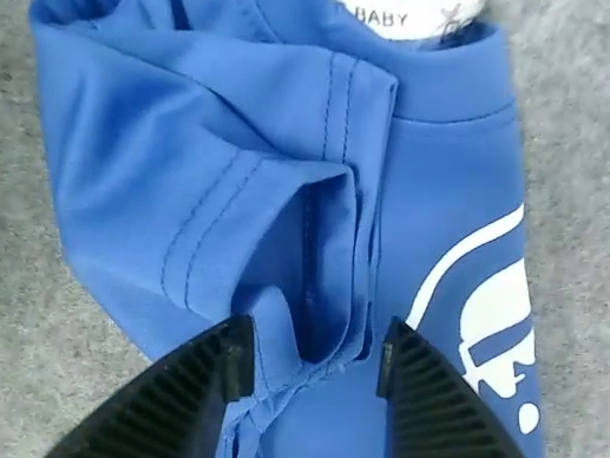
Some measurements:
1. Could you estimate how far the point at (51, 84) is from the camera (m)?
0.130 meters or so.
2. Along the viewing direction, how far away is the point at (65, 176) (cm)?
Estimated at 13.2 centimeters.
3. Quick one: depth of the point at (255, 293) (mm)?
Roughly 143 millimeters.
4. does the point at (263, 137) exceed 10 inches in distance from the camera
no
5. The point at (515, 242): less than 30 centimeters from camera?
yes
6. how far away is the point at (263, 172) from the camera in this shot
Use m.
Looks like 0.131 meters.
